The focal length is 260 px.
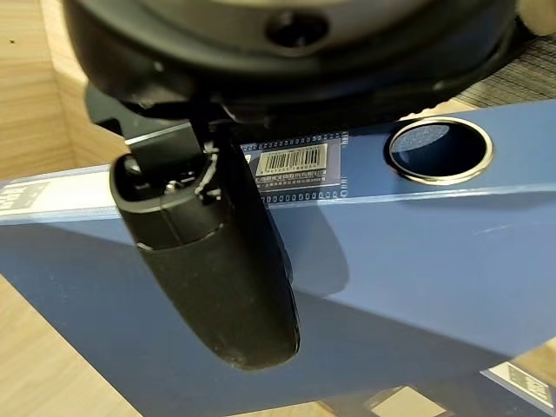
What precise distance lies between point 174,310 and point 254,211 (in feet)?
0.281

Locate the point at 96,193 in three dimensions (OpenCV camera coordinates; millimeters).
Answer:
(-73, -10, 107)

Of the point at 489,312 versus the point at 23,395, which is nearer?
the point at 489,312

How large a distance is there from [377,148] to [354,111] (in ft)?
0.111

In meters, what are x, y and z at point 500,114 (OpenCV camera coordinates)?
(0.073, -0.034, 0.086)

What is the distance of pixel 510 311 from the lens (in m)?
0.110

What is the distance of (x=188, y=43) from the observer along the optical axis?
0.042 meters

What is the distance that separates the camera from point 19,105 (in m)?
0.339

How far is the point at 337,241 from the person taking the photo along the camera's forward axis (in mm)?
92

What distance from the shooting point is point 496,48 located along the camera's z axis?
41mm

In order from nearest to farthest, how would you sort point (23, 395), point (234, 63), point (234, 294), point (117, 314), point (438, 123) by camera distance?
point (234, 63)
point (234, 294)
point (438, 123)
point (117, 314)
point (23, 395)

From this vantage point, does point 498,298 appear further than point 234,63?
Yes

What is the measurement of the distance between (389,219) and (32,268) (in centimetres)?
15.7

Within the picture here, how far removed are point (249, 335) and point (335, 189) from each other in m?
0.051

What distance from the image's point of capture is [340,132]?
96mm

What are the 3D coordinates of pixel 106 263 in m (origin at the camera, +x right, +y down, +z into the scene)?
(-0.073, 0.019, 0.113)

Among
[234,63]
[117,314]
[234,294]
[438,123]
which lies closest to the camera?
[234,63]

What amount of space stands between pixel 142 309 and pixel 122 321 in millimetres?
20

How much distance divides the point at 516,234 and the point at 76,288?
7.06 inches

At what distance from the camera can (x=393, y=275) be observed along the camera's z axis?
3.97 inches

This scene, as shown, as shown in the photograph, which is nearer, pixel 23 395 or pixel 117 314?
pixel 117 314

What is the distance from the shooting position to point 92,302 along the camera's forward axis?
0.132 metres

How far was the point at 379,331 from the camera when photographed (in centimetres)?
12.6
